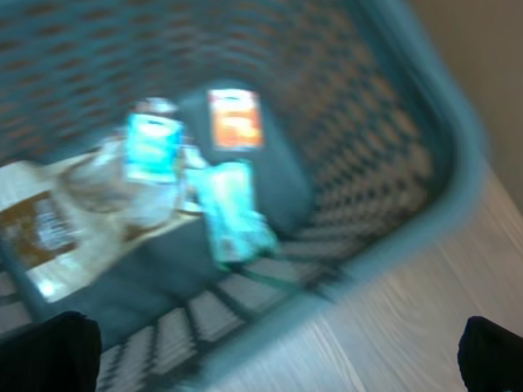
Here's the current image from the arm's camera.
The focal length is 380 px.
Express the pale green packet's location in a fingertip-centered frame whose axes match the camera (x right, y down, z forward). Units: cm.
Answer: (-4.2, 1.3, 36.0)
